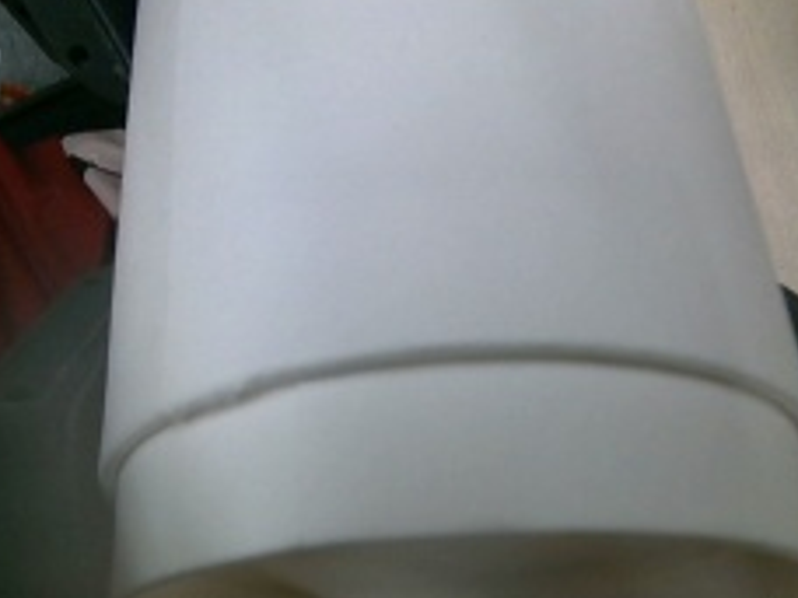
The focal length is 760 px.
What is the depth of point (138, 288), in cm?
6.3
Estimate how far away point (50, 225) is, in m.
0.30
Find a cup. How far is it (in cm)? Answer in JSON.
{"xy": [432, 190], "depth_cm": 5.5}
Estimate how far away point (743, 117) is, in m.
0.18
